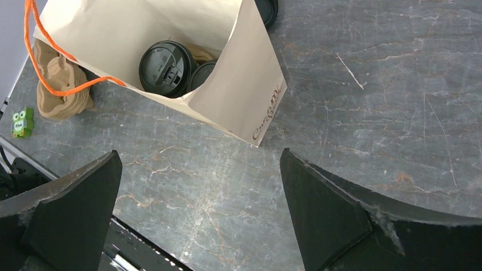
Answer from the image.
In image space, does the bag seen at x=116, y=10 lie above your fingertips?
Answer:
Yes.
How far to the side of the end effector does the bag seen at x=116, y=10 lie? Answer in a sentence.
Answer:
For the fingers to line up with the bag seen at x=116, y=10, the hand should shift 4.4 in left.
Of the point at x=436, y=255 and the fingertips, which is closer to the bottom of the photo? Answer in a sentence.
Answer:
The point at x=436, y=255 is nearer the bottom of the photo than the fingertips.
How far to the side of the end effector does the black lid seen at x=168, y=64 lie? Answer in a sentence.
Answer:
For the fingers to line up with the black lid seen at x=168, y=64, the hand should shift 1.9 in left.
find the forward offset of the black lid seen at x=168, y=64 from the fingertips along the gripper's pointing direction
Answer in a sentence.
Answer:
In the pointing direction, the distance still to close between the jaws and the black lid seen at x=168, y=64 is 9.8 in.
